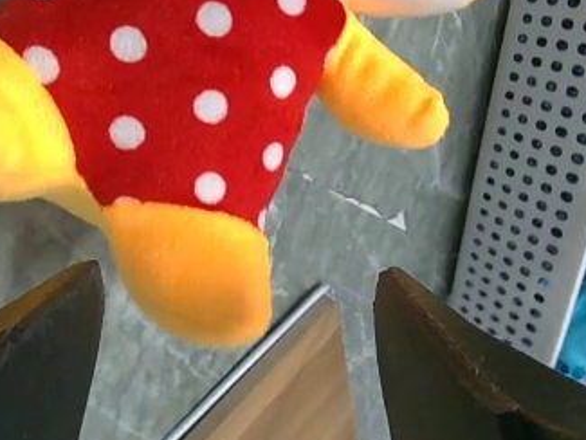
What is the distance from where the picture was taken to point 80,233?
22.4 cm

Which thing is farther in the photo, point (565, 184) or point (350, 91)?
point (565, 184)

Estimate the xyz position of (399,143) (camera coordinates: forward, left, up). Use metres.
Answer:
(0.197, -0.029, 0.021)

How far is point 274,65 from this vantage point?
168 millimetres

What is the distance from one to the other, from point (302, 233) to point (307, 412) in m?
0.103

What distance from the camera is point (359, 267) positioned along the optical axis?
387 mm

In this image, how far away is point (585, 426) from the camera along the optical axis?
68 millimetres

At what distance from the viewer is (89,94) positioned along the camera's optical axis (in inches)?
6.01

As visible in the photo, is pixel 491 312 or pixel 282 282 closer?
pixel 282 282

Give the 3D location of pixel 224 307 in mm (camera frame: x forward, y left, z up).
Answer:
(165, 16, -20)

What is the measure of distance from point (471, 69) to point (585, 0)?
6.8cm

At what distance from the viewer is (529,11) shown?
1.261ft

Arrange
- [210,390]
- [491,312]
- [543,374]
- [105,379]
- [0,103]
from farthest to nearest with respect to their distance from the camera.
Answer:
[491,312] → [210,390] → [105,379] → [0,103] → [543,374]

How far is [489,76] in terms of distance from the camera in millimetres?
425

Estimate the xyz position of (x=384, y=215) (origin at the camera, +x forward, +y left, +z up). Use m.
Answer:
(0.386, -0.049, 0.003)

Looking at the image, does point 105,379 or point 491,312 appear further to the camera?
point 491,312

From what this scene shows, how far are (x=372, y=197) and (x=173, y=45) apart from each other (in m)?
0.223

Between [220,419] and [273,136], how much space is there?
17.8cm

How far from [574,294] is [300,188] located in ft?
0.624

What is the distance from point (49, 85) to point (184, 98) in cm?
3.0

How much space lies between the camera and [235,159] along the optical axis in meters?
0.169

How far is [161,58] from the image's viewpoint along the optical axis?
0.155 metres

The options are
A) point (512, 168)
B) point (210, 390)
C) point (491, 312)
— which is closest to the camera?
point (210, 390)
